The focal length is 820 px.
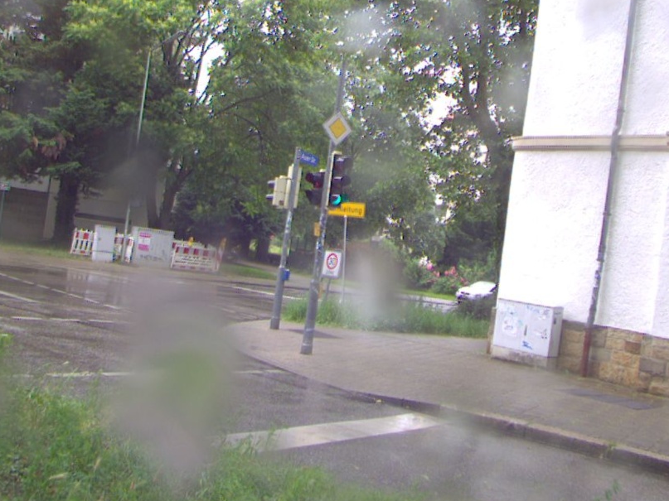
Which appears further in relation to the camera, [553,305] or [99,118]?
[99,118]

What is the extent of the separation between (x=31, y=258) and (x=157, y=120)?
873cm

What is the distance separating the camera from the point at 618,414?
10.3 meters

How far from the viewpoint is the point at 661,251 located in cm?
1283

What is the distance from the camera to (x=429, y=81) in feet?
71.4

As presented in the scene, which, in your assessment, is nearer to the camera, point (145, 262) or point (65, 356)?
point (65, 356)

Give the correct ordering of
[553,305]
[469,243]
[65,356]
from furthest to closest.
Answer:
1. [469,243]
2. [553,305]
3. [65,356]

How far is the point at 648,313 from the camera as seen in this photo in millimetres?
13034

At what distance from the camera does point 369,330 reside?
17.6 metres

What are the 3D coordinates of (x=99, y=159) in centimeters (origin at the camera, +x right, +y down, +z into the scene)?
(-972, -362, 3360)

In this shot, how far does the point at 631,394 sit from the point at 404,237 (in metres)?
57.6

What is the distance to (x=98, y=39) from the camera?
104 feet

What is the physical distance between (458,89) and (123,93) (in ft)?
60.5

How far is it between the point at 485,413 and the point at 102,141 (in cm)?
2774

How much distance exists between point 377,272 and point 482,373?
42.3 m

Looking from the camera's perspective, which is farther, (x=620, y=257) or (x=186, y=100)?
(x=186, y=100)

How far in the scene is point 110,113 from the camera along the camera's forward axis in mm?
34386

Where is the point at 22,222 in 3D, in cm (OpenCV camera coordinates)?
(-1839, -161, 4778)

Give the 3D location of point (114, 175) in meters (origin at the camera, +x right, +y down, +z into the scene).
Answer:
(-9.72, -3.18, 35.91)

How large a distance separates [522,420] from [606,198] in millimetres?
5788

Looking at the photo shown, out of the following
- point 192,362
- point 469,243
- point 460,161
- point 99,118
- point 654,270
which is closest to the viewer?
point 192,362

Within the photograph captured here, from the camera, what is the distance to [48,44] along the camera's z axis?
115 ft

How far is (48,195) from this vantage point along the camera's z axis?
158ft
